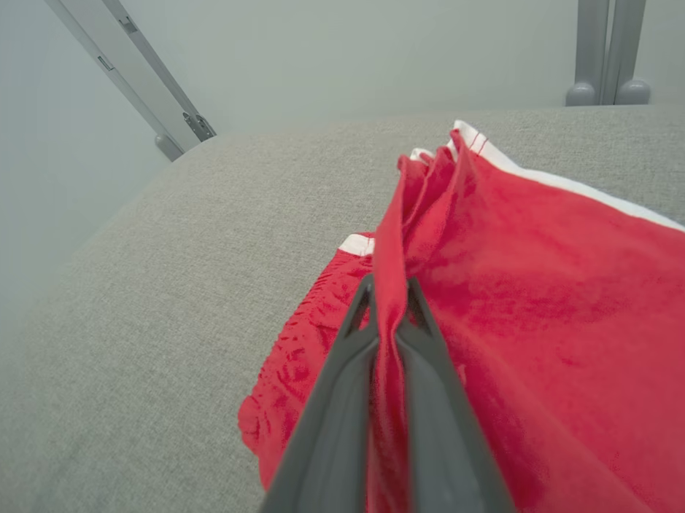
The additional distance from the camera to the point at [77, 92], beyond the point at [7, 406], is 57.8 cm.
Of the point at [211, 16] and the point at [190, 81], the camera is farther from the point at [190, 81].
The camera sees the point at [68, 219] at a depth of 89.6 cm.
